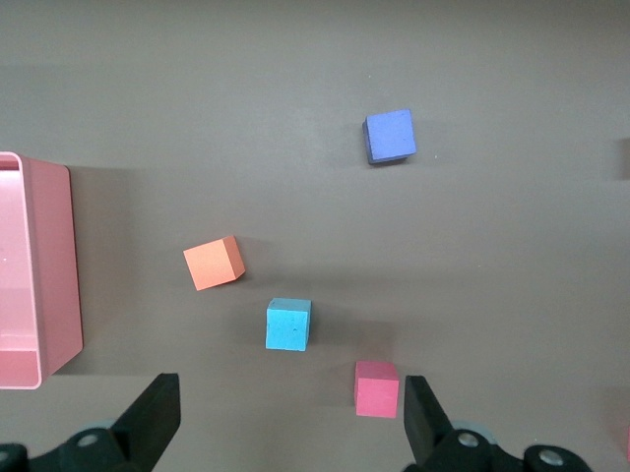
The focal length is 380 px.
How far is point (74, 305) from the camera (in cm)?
60.0
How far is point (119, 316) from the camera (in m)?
0.615
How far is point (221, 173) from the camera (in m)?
0.578
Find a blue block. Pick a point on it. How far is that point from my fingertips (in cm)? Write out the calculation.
Where the fingertips would meet: pixel (294, 384), depth ~ 16.4 cm
Blue block: pixel (287, 314), depth ~ 53.7 cm
Ahead = object depth - fingertip depth = 53.7 - 16.4 = 37.3 cm
Right of the fingertips ~ -3.2 cm
Down from the fingertips ~ 4.2 cm
Straight-line distance = sqrt(ahead**2 + right**2 + down**2) = sqrt(37.3**2 + (-3.2)**2 + 4.2**2) = 37.7 cm
